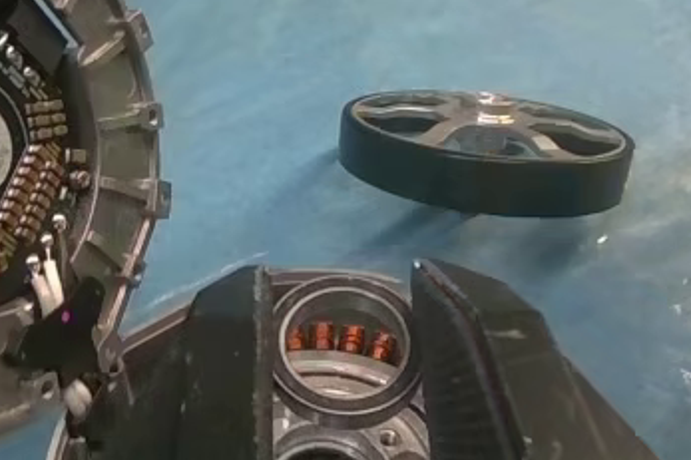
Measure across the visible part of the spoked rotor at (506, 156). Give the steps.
Physical size ≈ 7.9 cm
Opposite edges: (340, 129), (629, 177)
Apparent size = √((629 − 340)² + (177 − 129)²) = 293 px
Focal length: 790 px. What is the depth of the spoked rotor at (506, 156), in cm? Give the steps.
Distance = focal length × physical size / apparent size = 790 × 7.9 / 293 = 21.3 cm
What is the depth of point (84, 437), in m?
0.14
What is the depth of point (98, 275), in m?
0.15
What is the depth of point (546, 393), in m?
0.07
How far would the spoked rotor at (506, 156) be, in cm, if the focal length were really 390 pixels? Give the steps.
Distance = focal length × physical size / apparent size = 390 × 7.9 / 293 = 10.5 cm
